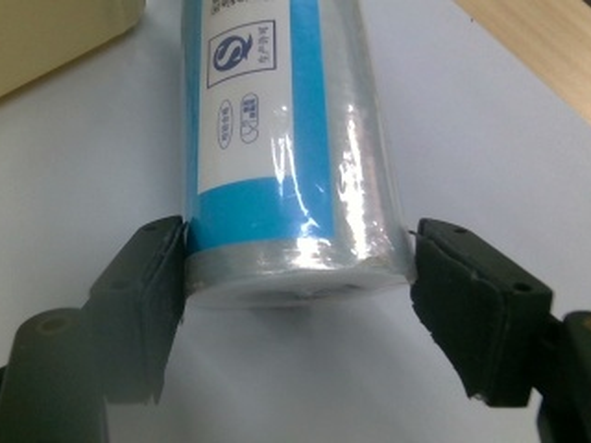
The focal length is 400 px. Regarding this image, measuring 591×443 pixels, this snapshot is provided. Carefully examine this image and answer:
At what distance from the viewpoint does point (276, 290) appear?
8.5 centimetres

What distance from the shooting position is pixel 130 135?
142 millimetres

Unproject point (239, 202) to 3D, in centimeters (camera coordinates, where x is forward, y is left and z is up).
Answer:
(7.7, 1.1, 0.4)

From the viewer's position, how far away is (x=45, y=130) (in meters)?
0.135

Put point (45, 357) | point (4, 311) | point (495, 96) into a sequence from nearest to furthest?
point (45, 357) → point (4, 311) → point (495, 96)

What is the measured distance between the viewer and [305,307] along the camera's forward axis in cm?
13.6

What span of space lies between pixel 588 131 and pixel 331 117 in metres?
0.167

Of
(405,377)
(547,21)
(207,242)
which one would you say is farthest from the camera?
(547,21)

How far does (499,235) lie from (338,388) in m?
0.086

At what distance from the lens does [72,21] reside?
0.420 feet

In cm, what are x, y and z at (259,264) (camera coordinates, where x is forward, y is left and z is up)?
(7.3, 0.7, -0.8)

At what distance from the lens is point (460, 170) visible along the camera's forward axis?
6.57 inches

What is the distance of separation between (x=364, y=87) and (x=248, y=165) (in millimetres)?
30

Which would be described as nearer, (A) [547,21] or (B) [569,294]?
(B) [569,294]

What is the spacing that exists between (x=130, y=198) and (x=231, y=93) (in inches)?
2.78

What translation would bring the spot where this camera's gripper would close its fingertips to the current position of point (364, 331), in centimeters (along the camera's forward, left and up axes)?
(2.4, -2.3, -3.1)

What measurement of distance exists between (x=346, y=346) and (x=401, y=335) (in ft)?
0.066

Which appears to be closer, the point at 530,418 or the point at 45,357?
the point at 45,357

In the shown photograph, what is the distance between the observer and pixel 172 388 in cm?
11.8

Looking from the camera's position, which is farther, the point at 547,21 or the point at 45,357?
the point at 547,21

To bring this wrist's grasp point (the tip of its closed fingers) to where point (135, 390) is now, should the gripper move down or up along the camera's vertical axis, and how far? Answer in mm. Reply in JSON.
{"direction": "down", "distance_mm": 23}

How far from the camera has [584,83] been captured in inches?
9.26

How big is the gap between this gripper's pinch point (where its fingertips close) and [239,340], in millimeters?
39

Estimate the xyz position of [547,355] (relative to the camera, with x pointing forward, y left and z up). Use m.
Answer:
(0.069, -0.041, -0.022)

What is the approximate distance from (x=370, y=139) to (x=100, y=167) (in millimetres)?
99

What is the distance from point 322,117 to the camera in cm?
7.9

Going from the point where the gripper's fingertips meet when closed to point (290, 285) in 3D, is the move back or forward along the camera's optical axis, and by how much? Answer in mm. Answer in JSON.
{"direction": "back", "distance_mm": 33}
